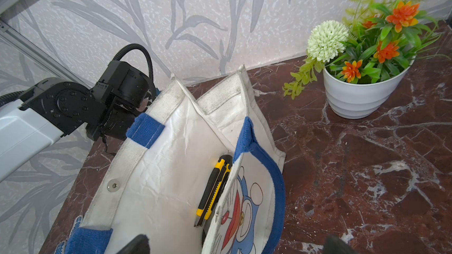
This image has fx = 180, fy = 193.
So is the white flower pot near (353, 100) left of the fingers, or right of them? Tell me briefly.
Answer: Going by the photo, right.
What is the projected distance from the fingertips to the white flower pot along the approach direction? Answer in a sentence.
Answer: The white flower pot is 25.3 centimetres ahead.
How far in front of the end effector tip, along its axis, is the yellow-and-black cutter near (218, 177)? Answer in a sentence.
Answer: I'd say 25.6 centimetres.
Does the yellow-and-black cutter appear on the right-hand side relative to the gripper?
Answer: nope
